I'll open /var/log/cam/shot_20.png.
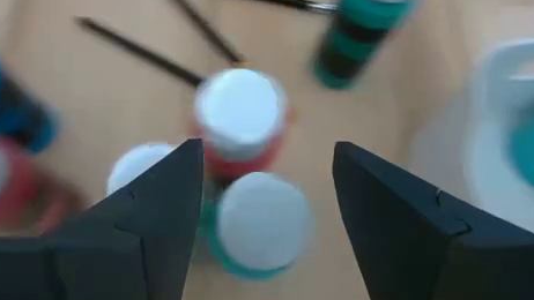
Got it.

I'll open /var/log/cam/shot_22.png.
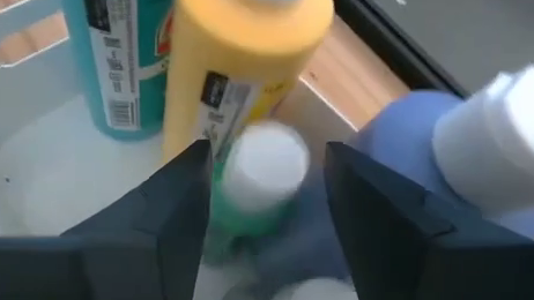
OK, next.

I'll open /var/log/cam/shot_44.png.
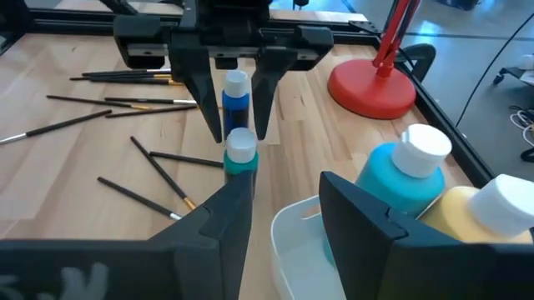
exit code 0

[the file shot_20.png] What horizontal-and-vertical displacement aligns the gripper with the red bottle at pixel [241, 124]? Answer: Left by 0.010m; up by 0.012m.
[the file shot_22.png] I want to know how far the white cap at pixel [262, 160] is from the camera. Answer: 0.120m.
